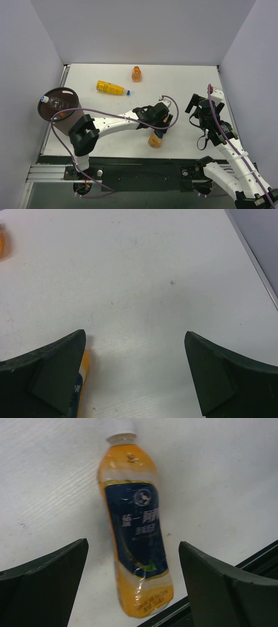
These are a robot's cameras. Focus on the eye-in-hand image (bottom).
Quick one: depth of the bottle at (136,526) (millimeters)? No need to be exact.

Maybe 174 mm.

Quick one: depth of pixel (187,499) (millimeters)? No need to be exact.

The depth is 232 mm.

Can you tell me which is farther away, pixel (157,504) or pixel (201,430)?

Pixel (201,430) is the more distant one.

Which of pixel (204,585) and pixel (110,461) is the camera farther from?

Probably pixel (110,461).

